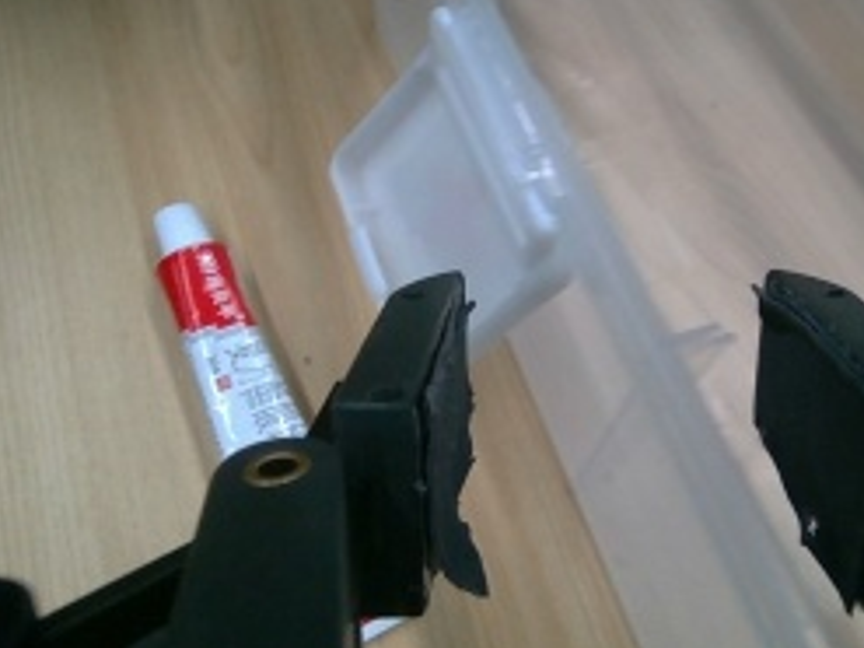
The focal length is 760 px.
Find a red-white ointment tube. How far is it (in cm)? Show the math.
Pixel: (236, 373)
Opposite edges: (184, 341), (249, 315)
Size in pixels = √((249 − 184)² + (341 − 315)²) = 70 px
Actual size ≈ 1.8 cm
Distance from the camera = focal length × actual size ÷ size in pixels = 760 × 1.8 ÷ 70 = 19.5 cm
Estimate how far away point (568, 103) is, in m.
0.292
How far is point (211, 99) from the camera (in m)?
0.268
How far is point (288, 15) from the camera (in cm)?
29.2
